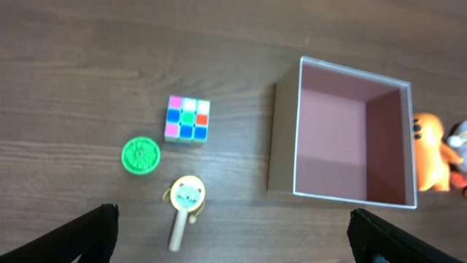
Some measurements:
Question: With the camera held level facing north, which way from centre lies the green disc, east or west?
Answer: west

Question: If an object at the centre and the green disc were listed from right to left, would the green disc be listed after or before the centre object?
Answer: after

